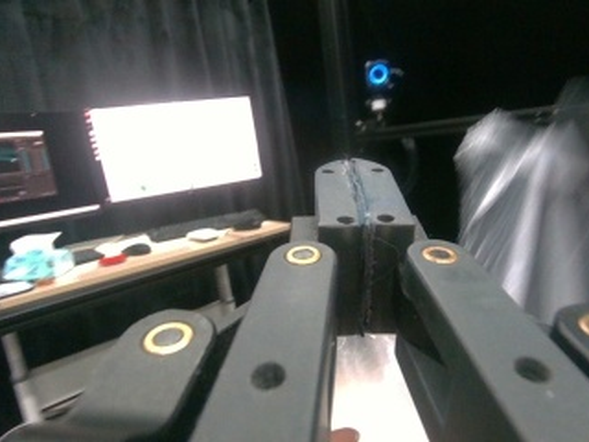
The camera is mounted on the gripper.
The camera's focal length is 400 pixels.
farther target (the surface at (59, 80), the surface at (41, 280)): The surface at (59, 80)
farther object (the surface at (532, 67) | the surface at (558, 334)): The surface at (532, 67)
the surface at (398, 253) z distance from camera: 9 cm
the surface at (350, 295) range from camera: 9 cm
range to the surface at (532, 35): 98 cm
